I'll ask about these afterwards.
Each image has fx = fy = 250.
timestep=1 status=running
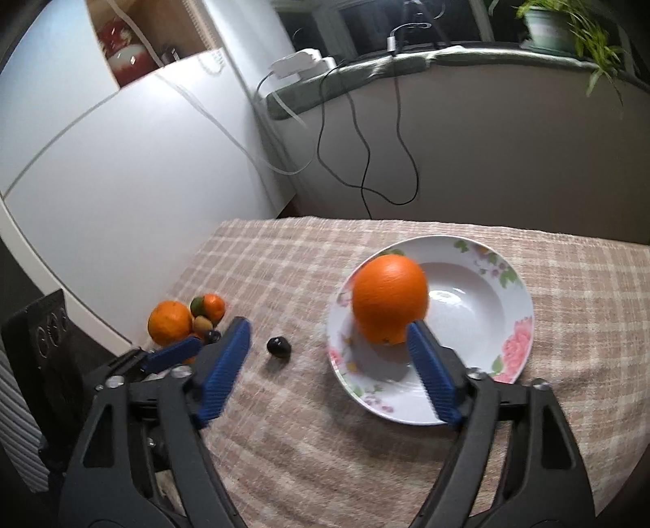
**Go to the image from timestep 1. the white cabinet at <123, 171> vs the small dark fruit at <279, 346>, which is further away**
That would be the white cabinet.

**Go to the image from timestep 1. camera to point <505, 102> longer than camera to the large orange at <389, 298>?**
Yes.

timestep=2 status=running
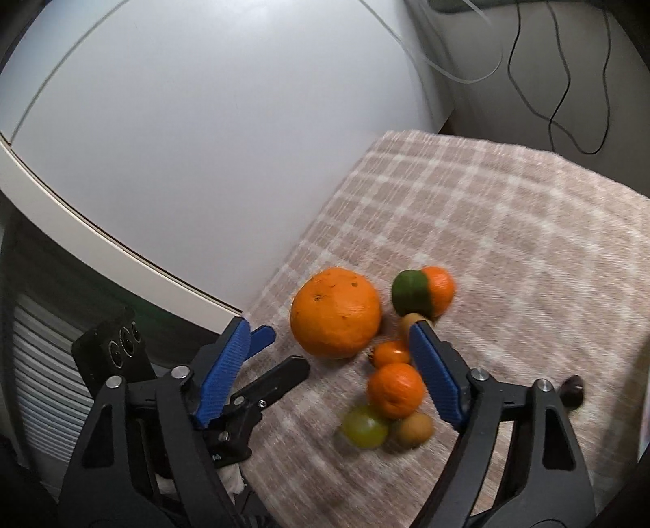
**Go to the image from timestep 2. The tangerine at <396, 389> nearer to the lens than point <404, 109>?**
Yes.

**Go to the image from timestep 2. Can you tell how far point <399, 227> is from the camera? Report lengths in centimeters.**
Estimated at 24.1 cm.

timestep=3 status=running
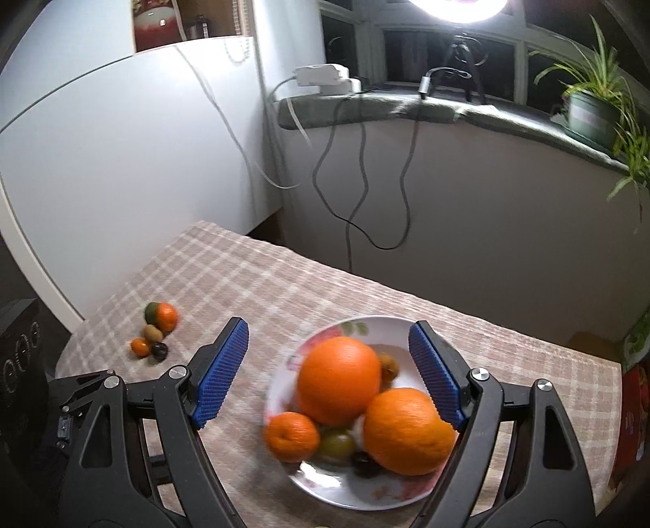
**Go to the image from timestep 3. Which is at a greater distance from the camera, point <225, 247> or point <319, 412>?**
The farther one is point <225, 247>.

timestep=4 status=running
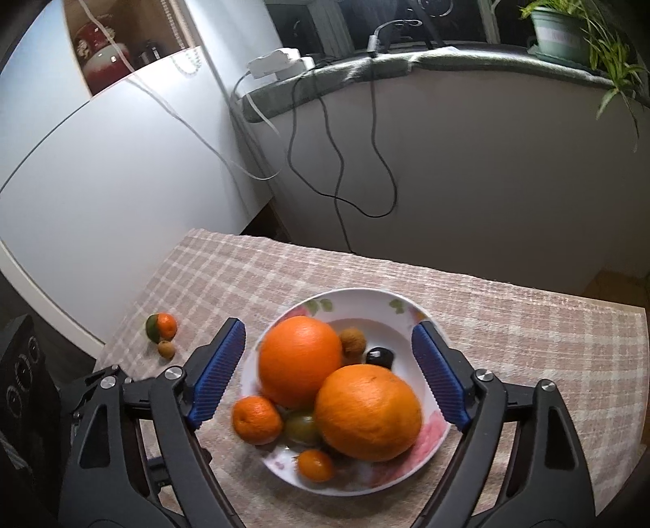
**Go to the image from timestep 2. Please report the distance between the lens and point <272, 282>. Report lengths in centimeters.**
Around 30.8 cm.

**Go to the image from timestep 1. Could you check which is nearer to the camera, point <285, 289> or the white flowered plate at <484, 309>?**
Closer: the white flowered plate at <484, 309>

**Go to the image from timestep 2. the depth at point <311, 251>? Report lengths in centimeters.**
It's about 29.5 cm away.

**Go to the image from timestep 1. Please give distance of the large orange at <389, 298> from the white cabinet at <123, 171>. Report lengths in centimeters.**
About 50.1 cm, straight-line.

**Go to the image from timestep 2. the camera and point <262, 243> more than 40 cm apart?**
No.

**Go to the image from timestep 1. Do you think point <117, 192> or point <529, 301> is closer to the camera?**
Closer: point <529, 301>

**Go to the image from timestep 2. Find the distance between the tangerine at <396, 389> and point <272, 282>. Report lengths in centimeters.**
It comes to 21.1 cm.

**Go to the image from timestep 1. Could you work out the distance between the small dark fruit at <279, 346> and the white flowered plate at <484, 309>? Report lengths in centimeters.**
Just about 19.7 cm.

